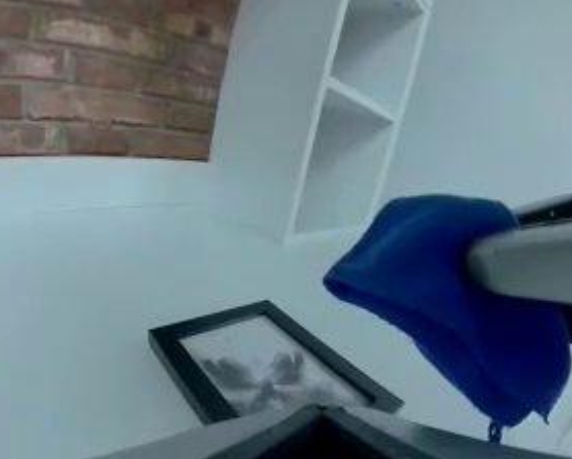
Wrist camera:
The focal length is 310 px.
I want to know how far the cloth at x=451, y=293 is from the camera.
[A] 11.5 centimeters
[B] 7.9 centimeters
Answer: [A]
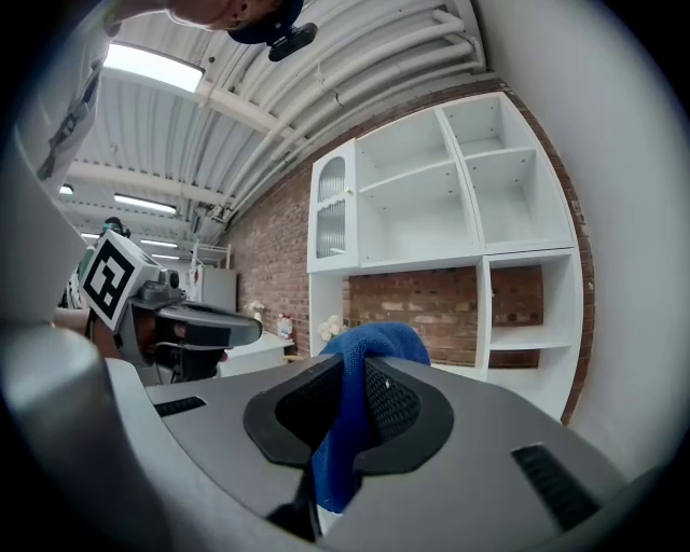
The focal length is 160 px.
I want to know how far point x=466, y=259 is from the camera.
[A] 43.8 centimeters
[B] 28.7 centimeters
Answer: [A]
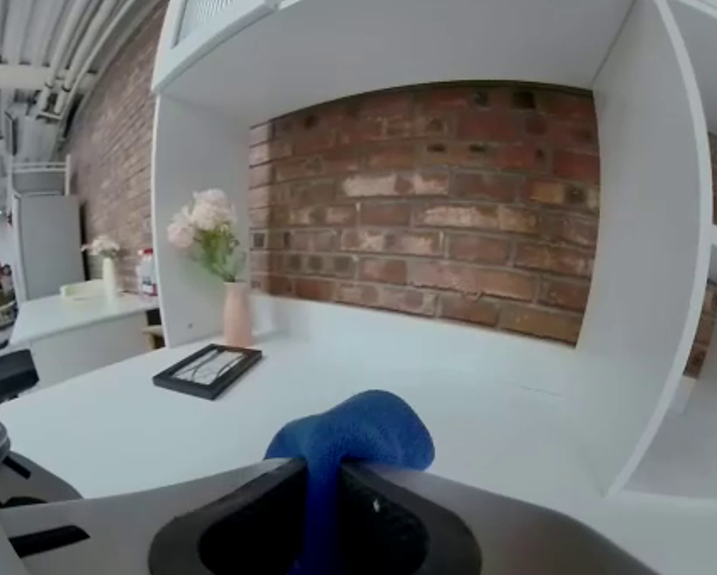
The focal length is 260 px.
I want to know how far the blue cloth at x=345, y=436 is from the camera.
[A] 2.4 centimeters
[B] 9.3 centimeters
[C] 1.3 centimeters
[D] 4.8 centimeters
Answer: [B]
